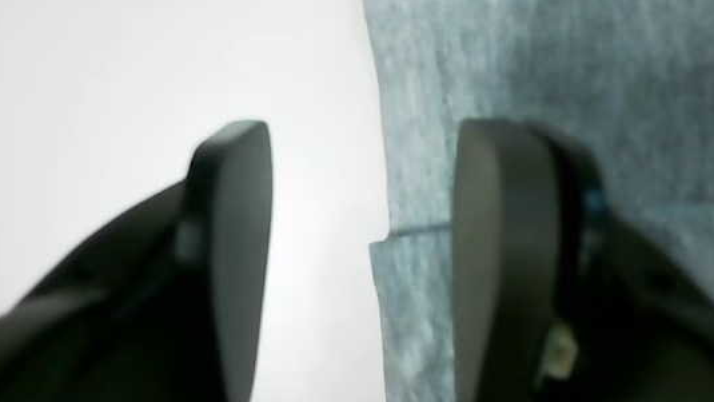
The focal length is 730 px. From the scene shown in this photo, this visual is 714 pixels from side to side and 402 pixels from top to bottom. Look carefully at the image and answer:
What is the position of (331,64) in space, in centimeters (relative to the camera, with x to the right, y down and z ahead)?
(-0.7, -4.0, 21.4)

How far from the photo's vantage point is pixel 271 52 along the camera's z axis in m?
0.217

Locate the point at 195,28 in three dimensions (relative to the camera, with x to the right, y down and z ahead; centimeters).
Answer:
(-4.8, -5.2, 22.0)

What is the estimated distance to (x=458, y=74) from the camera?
20.2 cm

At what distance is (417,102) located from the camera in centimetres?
20.5

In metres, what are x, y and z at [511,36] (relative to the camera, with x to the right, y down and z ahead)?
(0.043, -0.045, 0.198)

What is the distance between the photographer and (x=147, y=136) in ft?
0.745

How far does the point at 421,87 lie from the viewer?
205 mm

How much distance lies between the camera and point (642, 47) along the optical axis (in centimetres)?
19.0

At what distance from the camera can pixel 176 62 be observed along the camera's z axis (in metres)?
0.222

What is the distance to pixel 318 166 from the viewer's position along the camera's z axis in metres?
0.217

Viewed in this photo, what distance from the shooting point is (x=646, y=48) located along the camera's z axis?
19.0 cm
